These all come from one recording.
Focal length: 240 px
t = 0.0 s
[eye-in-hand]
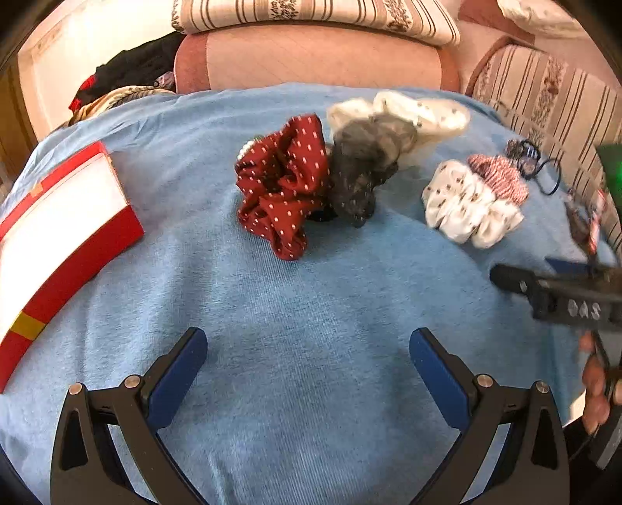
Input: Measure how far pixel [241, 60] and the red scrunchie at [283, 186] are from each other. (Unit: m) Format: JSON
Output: {"answer_m": 0.515}
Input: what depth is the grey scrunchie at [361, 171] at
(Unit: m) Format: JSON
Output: {"answer_m": 0.129}
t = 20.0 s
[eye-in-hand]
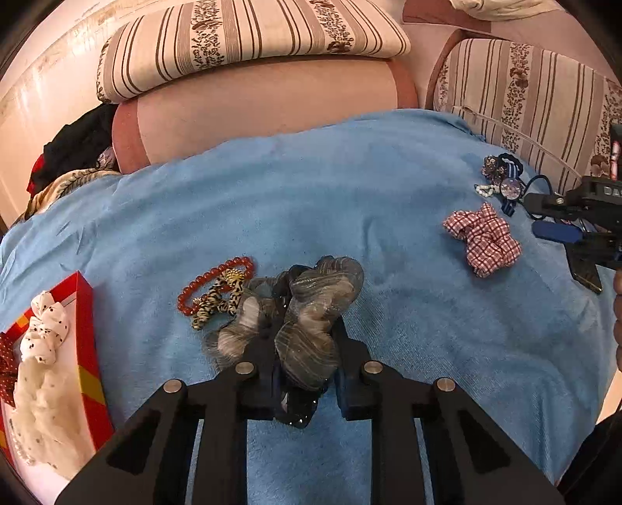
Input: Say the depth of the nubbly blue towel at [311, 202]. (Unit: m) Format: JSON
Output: {"answer_m": 0.252}
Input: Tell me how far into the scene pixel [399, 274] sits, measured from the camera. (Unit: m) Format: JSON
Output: {"answer_m": 0.189}
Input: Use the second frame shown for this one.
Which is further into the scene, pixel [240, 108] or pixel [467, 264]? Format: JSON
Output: {"answer": "pixel [240, 108]"}
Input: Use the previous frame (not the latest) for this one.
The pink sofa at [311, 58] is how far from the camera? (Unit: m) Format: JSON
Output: {"answer_m": 0.414}
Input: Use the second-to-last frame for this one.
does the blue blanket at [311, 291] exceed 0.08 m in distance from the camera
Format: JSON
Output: {"answer": true}
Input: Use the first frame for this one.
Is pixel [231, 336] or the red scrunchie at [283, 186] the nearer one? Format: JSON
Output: {"answer": "pixel [231, 336]"}
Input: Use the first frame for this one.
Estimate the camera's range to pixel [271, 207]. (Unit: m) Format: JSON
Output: {"answer_m": 0.128}
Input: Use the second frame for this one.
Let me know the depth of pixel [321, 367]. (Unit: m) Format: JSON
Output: {"answer_m": 0.083}
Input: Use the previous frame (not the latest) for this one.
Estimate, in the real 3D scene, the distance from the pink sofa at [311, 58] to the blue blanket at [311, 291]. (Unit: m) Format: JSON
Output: {"answer_m": 0.569}
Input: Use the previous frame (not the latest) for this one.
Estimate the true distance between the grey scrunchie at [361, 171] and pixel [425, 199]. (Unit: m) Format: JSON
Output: {"answer_m": 0.083}
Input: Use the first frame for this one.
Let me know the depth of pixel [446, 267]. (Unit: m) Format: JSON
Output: {"answer_m": 0.143}
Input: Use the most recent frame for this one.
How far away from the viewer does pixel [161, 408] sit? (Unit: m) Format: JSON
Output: {"answer_m": 0.052}
